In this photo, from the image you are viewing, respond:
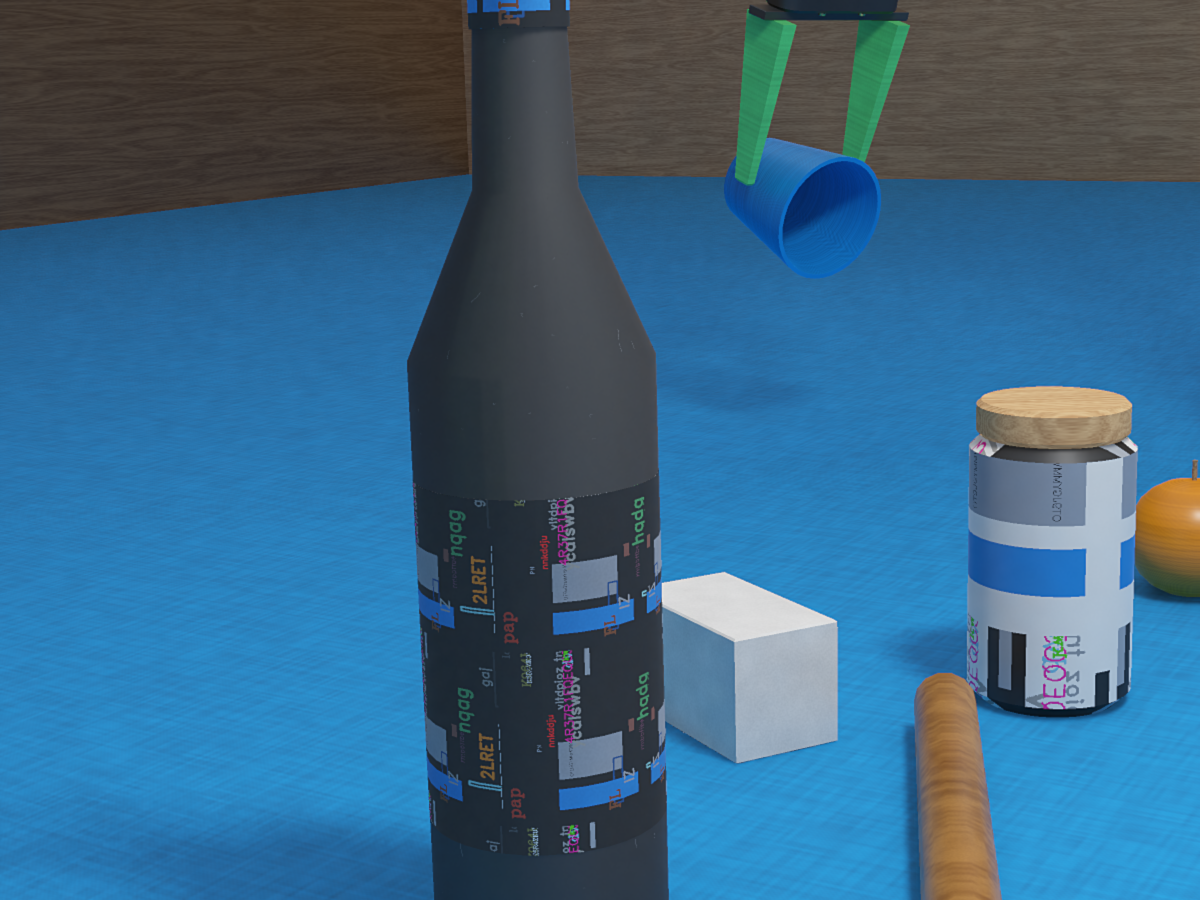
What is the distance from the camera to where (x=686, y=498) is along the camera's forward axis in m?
1.196

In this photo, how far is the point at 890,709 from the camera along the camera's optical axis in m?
0.808

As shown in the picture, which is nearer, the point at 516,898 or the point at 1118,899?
the point at 516,898

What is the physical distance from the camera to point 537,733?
0.567 meters

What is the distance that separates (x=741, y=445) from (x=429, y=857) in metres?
0.711

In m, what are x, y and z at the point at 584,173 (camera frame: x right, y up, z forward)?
(-0.035, 0.624, 4.299)

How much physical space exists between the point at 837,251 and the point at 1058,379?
1.100 ft

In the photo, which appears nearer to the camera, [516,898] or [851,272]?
[516,898]

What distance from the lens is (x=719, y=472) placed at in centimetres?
126.6

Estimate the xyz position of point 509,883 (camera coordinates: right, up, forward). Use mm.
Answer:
(-27, -132, 578)

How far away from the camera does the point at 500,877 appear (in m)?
0.579

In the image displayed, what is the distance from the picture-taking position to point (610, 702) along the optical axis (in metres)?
0.571

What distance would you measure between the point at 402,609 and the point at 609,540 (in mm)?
429

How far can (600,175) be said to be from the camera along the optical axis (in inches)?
168.42

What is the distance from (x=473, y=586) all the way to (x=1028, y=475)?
29.6 centimetres

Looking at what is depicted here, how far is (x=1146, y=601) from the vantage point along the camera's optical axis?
0.950 metres

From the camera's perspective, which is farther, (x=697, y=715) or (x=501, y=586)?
(x=697, y=715)
